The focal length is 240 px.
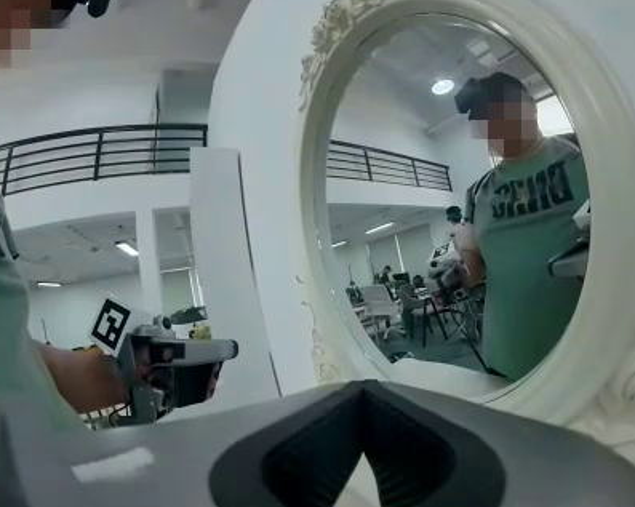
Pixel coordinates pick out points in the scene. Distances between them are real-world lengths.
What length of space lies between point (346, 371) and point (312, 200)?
35.5cm

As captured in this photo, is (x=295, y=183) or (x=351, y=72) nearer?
(x=351, y=72)

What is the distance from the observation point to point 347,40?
32.0 cm

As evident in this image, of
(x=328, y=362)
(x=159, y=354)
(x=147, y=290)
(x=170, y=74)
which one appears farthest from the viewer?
(x=170, y=74)

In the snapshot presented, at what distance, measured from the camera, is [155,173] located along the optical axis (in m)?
3.160

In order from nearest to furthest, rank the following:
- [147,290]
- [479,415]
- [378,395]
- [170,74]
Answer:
[479,415] → [378,395] → [147,290] → [170,74]

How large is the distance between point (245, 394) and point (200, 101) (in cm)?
448.4

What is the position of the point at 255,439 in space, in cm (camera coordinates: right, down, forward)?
(-2.0, 5.4, 6.1)

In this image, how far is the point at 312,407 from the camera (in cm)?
8.9

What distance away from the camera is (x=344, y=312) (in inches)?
18.72

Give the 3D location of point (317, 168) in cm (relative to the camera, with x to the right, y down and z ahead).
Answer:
(-0.3, -17.8, 50.0)

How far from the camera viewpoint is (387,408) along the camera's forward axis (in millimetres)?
86

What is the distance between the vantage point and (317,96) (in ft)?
1.381

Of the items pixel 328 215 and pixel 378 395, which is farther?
pixel 328 215

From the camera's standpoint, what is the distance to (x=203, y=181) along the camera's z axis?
117.7 centimetres

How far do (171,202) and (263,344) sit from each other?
2843 mm

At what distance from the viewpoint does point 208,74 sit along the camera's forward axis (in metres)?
3.719

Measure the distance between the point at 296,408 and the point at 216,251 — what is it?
1160mm

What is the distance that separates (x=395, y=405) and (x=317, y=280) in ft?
1.353

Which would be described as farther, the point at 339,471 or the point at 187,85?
the point at 187,85

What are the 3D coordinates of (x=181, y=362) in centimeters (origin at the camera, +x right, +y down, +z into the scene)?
(-16.5, 12.5, 26.3)

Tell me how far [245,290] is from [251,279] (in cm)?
6.3

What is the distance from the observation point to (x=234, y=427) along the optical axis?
0.067 m
